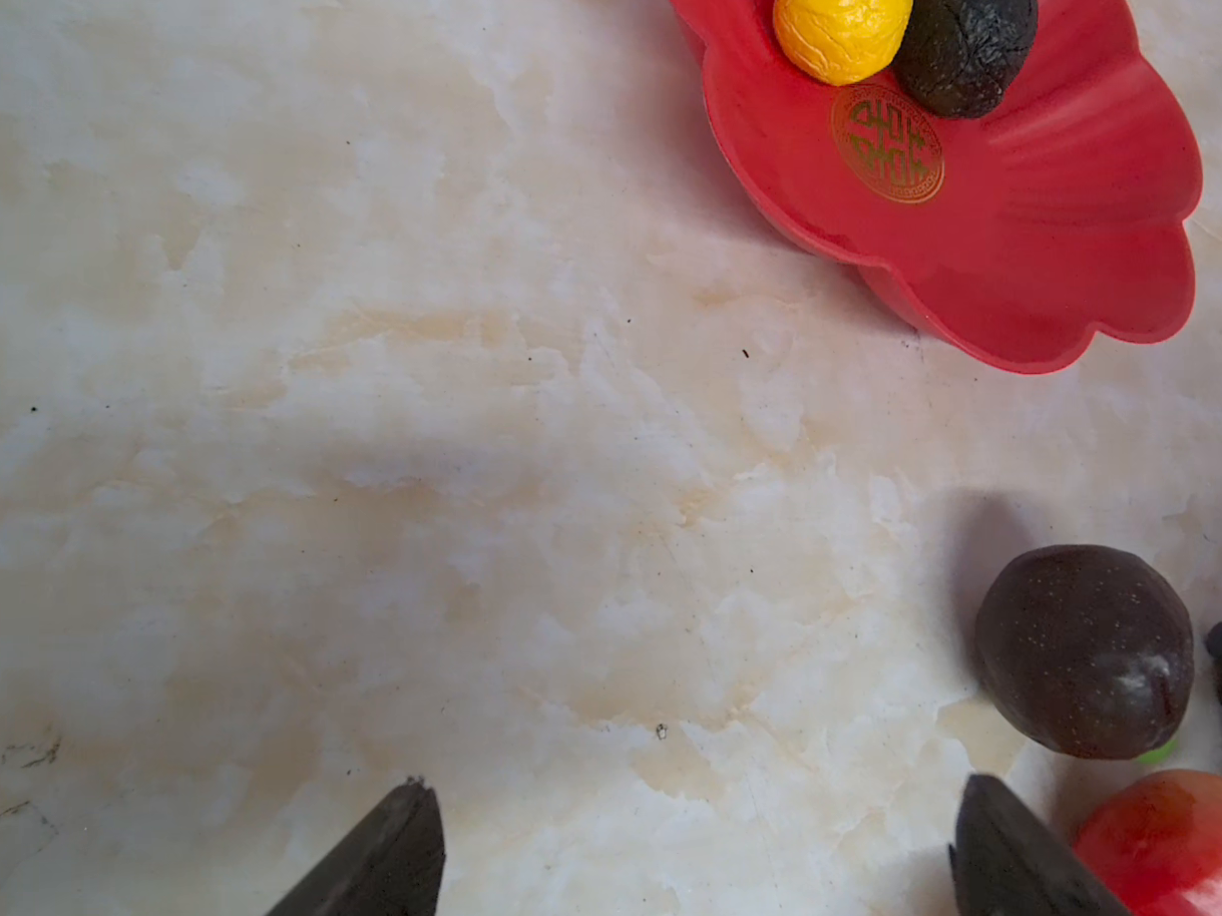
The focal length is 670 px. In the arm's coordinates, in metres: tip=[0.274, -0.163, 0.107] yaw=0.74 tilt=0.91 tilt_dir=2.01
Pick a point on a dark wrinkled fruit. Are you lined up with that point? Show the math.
Dark wrinkled fruit: at (1085, 635)
Going straight down, the gripper lands at: (564, 782)
Offset right in the image ≈ 0.138 m
Offset up in the image ≈ 0.035 m
Image right, in the arm's axes = (cos(yaw), sin(yaw)) = (cos(0.74), sin(0.74)) = (0.738, 0.674)
Image up, in the arm's axes = (-sin(yaw), cos(yaw)) = (-0.674, 0.738)
Move = offset right * image right + offset up * image up = 0.138 * (0.738, 0.674) + 0.035 * (-0.674, 0.738) = (0.078, 0.119) m
Goal = tip + move = (0.274, -0.163) + (0.078, 0.119) = (0.352, -0.044) m
Distance to move = sqrt(0.078^2 + 0.119^2) = 0.142 m
Lined up (within 0.02 m)? 0.142 >= 0.02, so no
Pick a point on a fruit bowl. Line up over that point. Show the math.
Fruit bowl: at (1004, 222)
Going straight down, the gripper lands at: (564, 782)
Offset right in the image ≈ 0.185 m
Offset up in the image ≈ 0.213 m
Image right, in the arm's axes = (cos(yaw), sin(yaw)) = (cos(0.74), sin(0.74)) = (0.738, 0.674)
Image up, in the arm's axes = (-sin(yaw), cos(yaw)) = (-0.674, 0.738)
Move = offset right * image right + offset up * image up = 0.185 * (0.738, 0.674) + 0.213 * (-0.674, 0.738) = (-0.007, 0.282) m
Goal = tip + move = (0.274, -0.163) + (-0.007, 0.282) = (0.267, 0.119) m
Distance to move = sqrt((-0.007)^2 + 0.282^2) = 0.282 m
Lined up already (within 0.02 m)? 0.282 >= 0.02, so no
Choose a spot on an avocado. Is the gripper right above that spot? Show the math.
Avocado: at (971, 26)
Going straight down, the gripper lands at: (564, 782)
Offset right in the image ≈ 0.140 m
Offset up in the image ≈ 0.262 m
Image right, in the arm's axes = (cos(yaw), sin(yaw)) = (cos(0.74), sin(0.74)) = (0.738, 0.674)
Image up, in the arm's axes = (-sin(yaw), cos(yaw)) = (-0.674, 0.738)
Move = offset right * image right + offset up * image up = 0.140 * (0.738, 0.674) + 0.262 * (-0.674, 0.738) = (-0.073, 0.288) m
Goal = tip + move = (0.274, -0.163) + (-0.073, 0.288) = (0.201, 0.125) m
Distance to move = sqrt((-0.073)^2 + 0.288^2) = 0.297 m
Lined up (within 0.02 m)? 0.297 >= 0.02, so no
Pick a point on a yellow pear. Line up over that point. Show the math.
Yellow pear: at (844, 1)
Going straight down, the gripper lands at: (564, 782)
Offset right in the image ≈ 0.082 m
Offset up in the image ≈ 0.254 m
Image right, in the arm's axes = (cos(yaw), sin(yaw)) = (cos(0.74), sin(0.74)) = (0.738, 0.674)
Image up, in the arm's axes = (-sin(yaw), cos(yaw)) = (-0.674, 0.738)
Move = offset right * image right + offset up * image up = 0.082 * (0.738, 0.674) + 0.254 * (-0.674, 0.738) = (-0.111, 0.243) m
Goal = tip + move = (0.274, -0.163) + (-0.111, 0.243) = (0.163, 0.080) m
Distance to move = sqrt((-0.111)^2 + 0.243^2) = 0.267 m
Lined up already (within 0.02 m)? 0.267 >= 0.02, so no
